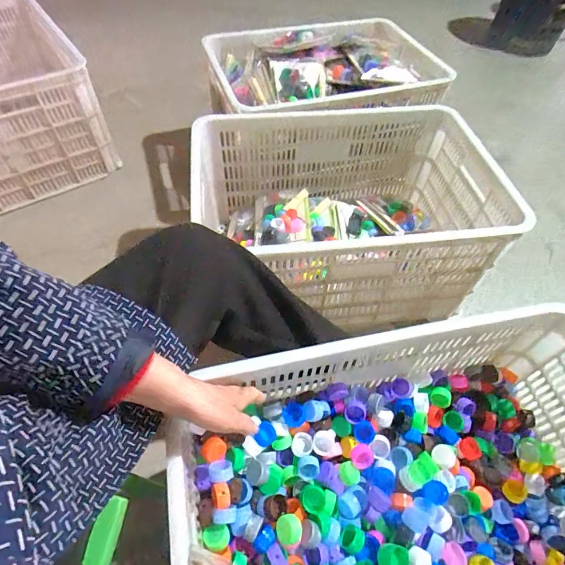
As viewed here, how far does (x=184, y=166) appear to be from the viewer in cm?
120.0

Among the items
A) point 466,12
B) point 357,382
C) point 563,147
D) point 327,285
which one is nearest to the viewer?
point 357,382

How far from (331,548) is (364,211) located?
738 mm

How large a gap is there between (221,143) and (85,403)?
681mm

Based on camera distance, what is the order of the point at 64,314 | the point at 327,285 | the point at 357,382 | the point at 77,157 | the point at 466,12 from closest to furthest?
the point at 64,314, the point at 357,382, the point at 327,285, the point at 77,157, the point at 466,12

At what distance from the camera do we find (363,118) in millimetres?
876

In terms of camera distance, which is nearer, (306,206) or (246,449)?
(246,449)

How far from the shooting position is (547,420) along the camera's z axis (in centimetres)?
63.0

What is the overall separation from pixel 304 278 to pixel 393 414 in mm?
274

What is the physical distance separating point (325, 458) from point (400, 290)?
1.248 feet

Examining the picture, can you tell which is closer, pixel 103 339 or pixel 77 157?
pixel 103 339

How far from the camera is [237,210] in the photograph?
3.397 feet

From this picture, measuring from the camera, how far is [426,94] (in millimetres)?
973

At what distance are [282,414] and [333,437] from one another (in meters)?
0.088

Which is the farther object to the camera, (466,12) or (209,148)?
(466,12)

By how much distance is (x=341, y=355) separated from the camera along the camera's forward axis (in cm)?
51.4

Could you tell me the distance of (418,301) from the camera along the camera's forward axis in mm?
822

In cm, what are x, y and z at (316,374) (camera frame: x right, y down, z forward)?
(5.1, 13.8, 56.2)

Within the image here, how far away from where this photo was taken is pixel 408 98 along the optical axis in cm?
95.8

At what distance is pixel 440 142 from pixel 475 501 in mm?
740

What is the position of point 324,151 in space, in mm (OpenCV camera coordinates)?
(101, -317, 910)

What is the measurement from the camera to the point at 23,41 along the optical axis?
125.0 centimetres

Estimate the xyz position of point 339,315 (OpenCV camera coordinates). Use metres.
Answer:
(0.125, 0.073, 0.827)
